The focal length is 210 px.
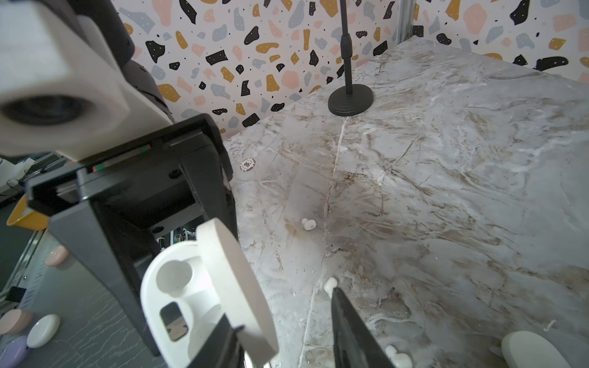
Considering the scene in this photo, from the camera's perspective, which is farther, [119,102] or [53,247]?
[53,247]

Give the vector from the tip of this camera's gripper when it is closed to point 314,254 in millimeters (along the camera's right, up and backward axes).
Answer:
(43, -63, -249)

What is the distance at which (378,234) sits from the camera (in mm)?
332

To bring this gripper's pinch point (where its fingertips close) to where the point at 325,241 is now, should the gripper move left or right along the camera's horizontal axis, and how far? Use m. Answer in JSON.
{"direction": "right", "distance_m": 0.063}

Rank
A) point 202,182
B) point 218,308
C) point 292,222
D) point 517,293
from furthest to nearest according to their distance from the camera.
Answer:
point 292,222
point 517,293
point 202,182
point 218,308

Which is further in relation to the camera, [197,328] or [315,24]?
[315,24]

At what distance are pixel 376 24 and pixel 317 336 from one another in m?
0.80

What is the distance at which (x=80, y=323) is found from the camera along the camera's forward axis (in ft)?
1.28

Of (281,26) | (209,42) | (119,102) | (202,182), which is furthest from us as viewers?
(281,26)

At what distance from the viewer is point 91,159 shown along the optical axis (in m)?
0.11

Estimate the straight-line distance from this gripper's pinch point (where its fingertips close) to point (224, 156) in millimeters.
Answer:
97

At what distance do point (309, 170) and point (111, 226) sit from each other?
0.37 meters

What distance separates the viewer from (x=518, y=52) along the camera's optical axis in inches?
18.53

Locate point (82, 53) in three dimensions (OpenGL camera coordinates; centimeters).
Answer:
(-6.0, 3.5, -6.0)

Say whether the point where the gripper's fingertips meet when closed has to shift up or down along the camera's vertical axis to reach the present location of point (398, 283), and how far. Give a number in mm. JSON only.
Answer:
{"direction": "down", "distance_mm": 82}

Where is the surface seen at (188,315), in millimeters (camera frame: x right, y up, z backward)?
(-44, -55, -90)

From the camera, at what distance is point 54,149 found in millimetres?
72

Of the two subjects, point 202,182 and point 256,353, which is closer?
point 256,353

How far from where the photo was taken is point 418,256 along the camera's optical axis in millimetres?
298

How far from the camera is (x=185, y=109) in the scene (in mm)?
605

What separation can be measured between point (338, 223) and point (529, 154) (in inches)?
12.91

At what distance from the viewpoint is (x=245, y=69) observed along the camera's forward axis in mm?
600

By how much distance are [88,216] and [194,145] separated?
2.33 inches

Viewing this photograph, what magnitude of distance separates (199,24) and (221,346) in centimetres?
63.3

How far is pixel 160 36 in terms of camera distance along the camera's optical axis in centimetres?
49.2

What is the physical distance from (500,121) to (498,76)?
14.9 centimetres

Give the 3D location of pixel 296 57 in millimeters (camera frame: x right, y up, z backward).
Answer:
(20, 353, -628)
